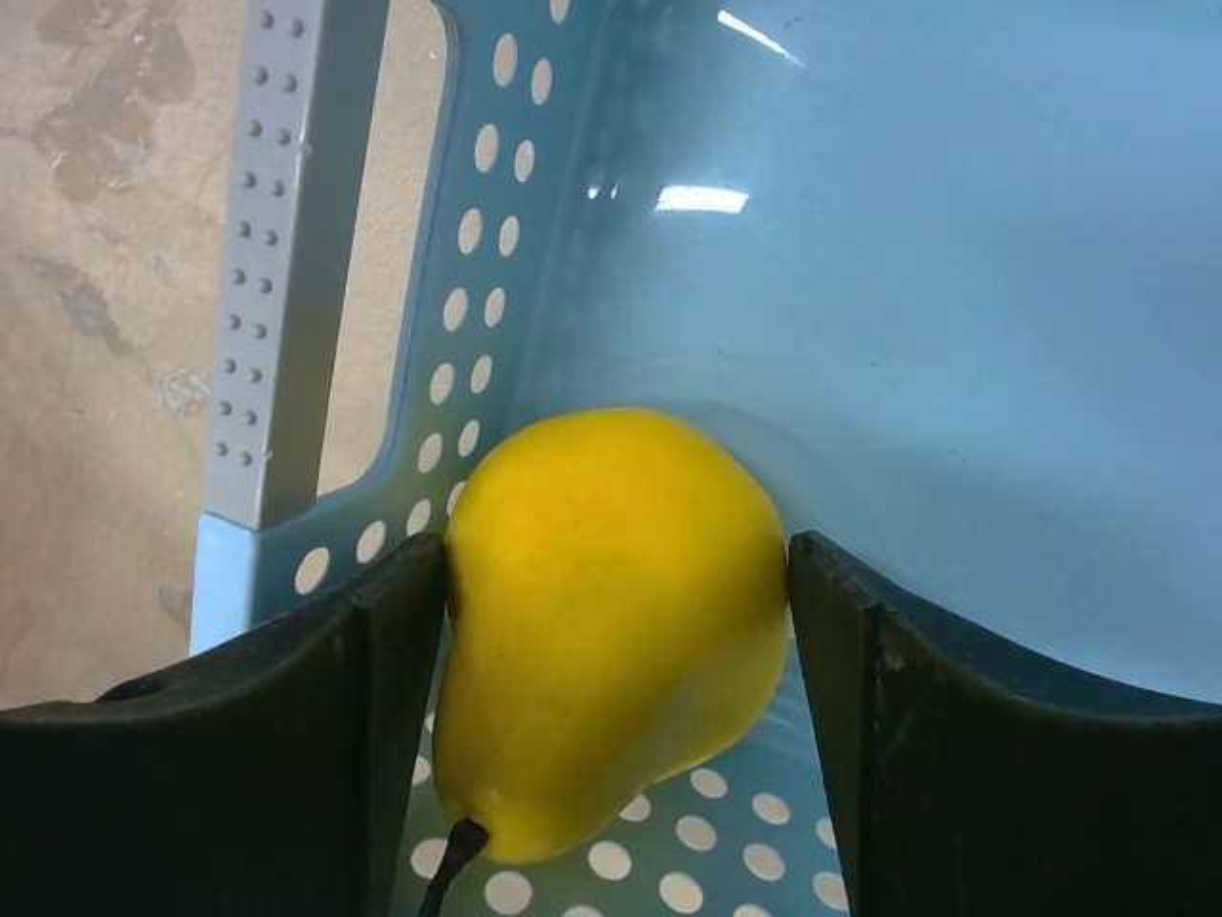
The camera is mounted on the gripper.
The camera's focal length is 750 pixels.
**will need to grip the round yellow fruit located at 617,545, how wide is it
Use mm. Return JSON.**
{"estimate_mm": 64}

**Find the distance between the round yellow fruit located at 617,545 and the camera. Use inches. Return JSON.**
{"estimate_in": 5}

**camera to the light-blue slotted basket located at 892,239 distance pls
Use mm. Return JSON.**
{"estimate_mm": 153}

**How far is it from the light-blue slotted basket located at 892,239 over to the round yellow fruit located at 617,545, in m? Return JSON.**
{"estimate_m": 0.09}

